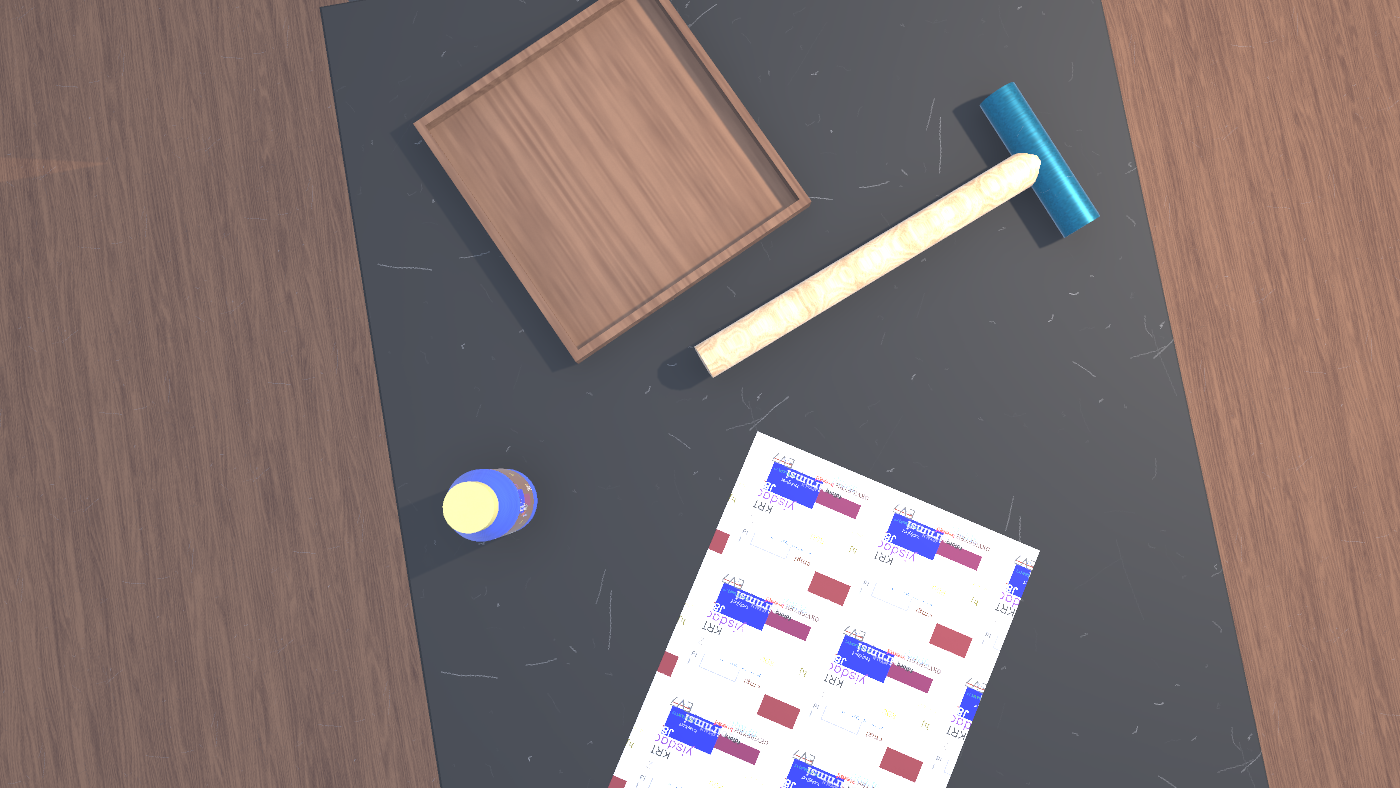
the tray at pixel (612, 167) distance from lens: 70.5 centimeters
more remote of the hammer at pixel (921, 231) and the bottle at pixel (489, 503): the hammer
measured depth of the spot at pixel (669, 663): 68.2 centimeters
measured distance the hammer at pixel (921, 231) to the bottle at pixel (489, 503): 33.7 centimeters
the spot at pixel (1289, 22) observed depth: 139.0 centimeters
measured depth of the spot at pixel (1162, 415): 69.4 centimeters
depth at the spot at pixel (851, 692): 68.1 centimeters
